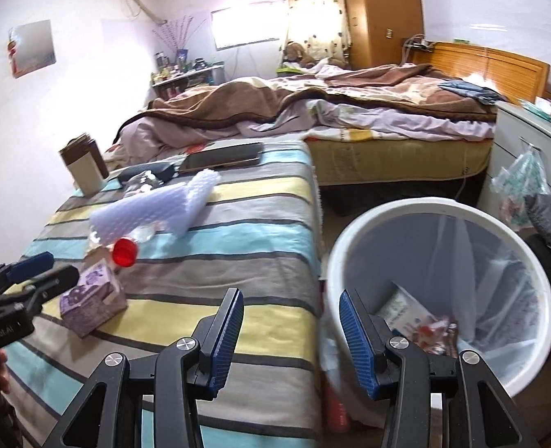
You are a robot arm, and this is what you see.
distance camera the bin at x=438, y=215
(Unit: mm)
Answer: 261
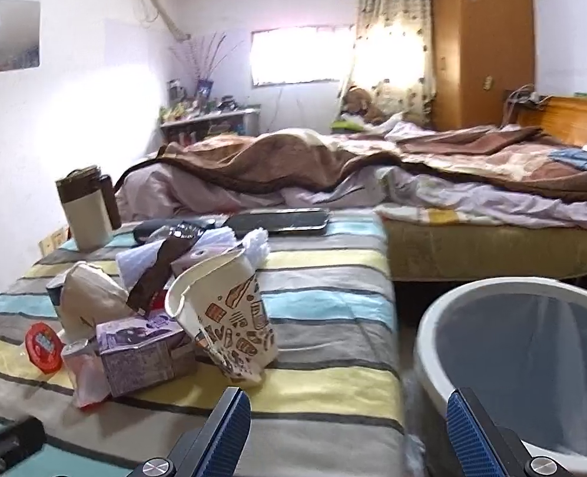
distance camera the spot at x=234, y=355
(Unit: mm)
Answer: 239
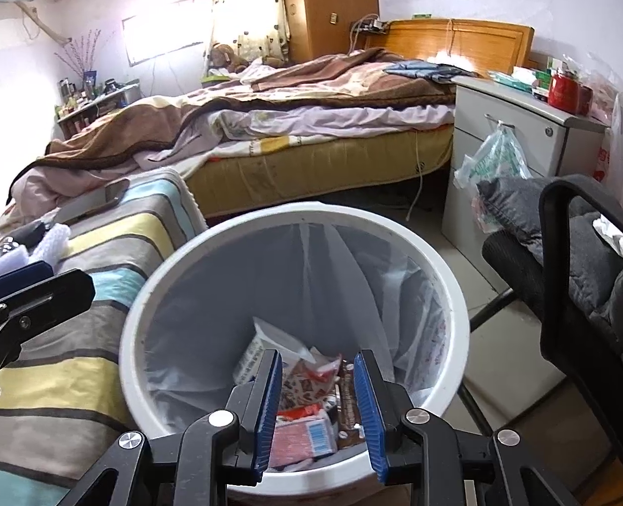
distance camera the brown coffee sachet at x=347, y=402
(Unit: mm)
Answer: 256
